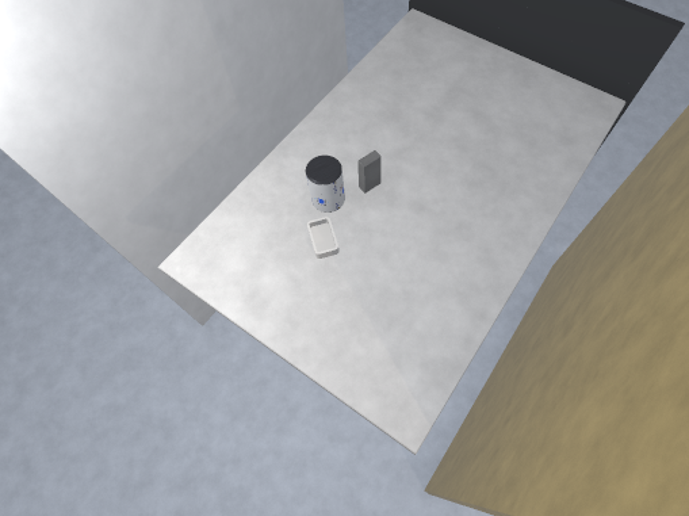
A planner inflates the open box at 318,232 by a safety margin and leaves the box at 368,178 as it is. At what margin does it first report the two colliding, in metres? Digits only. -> 0.11
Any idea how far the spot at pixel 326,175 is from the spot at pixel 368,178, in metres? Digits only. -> 0.11
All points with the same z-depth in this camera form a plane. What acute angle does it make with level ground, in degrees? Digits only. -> 27
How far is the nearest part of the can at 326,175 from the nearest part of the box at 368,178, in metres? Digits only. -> 0.04
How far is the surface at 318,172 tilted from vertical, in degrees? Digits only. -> 89
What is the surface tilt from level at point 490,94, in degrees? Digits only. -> 0
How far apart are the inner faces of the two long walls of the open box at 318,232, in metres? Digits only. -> 0.04
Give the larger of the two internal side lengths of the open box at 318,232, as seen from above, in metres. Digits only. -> 0.07
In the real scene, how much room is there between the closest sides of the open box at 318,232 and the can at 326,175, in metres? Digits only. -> 0.02
